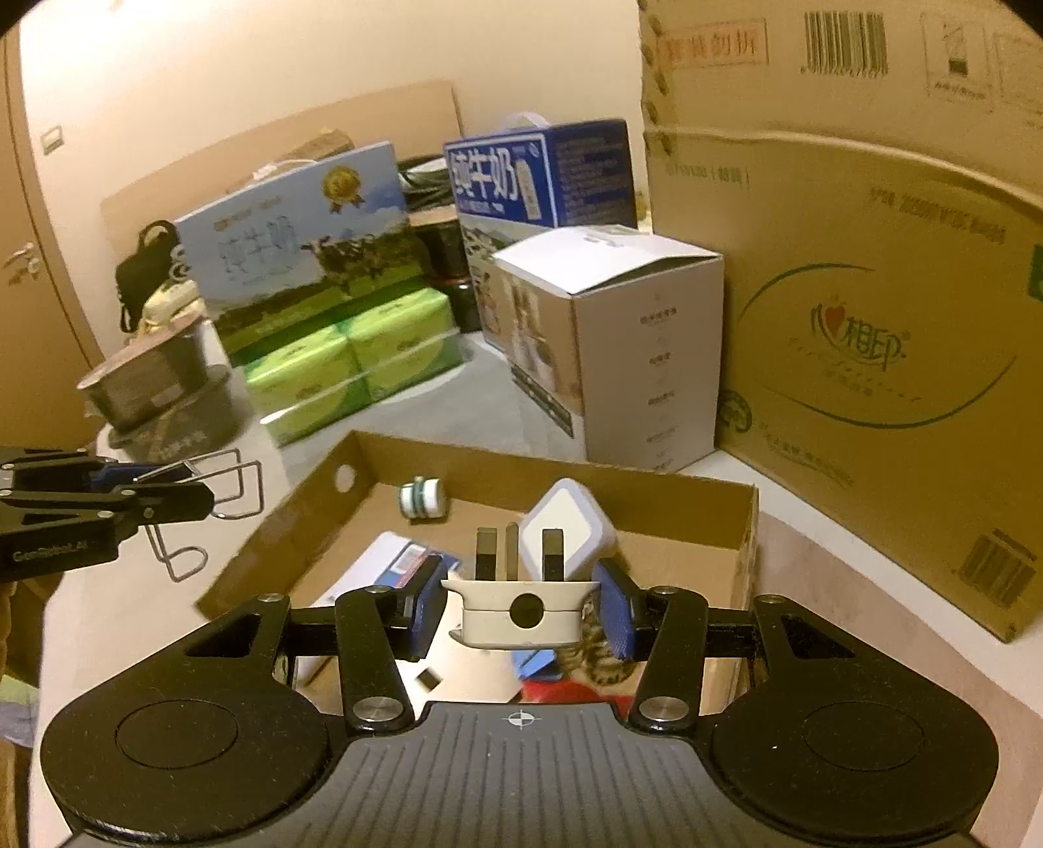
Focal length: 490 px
**If the white three-pin plug adapter and the green-white spool were towed in a line straight toward the camera, would the white three-pin plug adapter be in front?**
yes

**If this photo were converted to a disparity image with closer points shown lighter, which would be darker, the white three-pin plug adapter or the green-white spool?**
the green-white spool

